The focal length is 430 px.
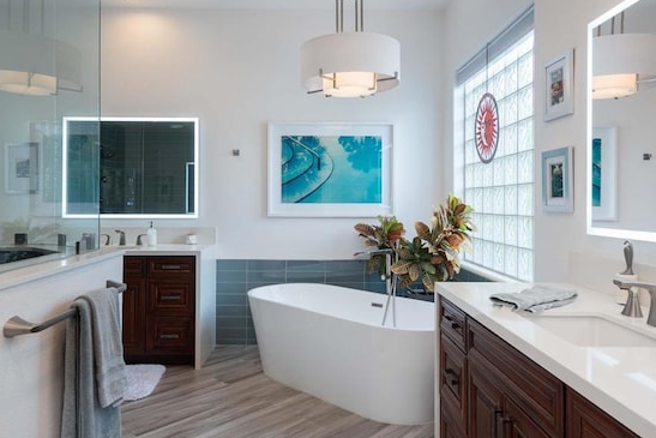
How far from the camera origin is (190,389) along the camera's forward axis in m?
3.09

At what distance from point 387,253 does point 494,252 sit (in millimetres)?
797

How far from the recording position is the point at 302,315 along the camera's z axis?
298 centimetres

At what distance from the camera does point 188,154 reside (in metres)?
4.02

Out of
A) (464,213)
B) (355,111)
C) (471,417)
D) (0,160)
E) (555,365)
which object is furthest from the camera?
(355,111)

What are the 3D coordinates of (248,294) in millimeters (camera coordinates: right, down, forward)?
(-620, 593, 3406)

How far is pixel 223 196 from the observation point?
4.04 metres

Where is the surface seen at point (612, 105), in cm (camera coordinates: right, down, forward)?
(114, -46, 173)

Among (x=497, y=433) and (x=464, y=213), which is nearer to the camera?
(x=497, y=433)

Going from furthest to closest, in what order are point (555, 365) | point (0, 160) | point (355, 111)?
point (355, 111) → point (0, 160) → point (555, 365)

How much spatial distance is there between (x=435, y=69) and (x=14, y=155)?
355cm

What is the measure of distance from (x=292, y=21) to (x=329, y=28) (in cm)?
35

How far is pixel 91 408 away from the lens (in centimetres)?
144

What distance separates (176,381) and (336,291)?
1462 mm

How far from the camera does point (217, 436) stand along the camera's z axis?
8.05 feet

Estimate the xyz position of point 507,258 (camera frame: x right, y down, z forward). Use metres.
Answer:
(1.25, 0.28, 2.99)

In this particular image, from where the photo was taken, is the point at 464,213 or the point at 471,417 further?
the point at 464,213

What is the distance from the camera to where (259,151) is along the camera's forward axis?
4.03 meters

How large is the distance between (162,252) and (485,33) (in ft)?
9.71

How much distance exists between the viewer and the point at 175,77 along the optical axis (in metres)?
4.04

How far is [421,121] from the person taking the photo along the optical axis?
160 inches

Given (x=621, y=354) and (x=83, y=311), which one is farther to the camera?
(x=83, y=311)

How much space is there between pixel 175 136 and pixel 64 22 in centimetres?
233
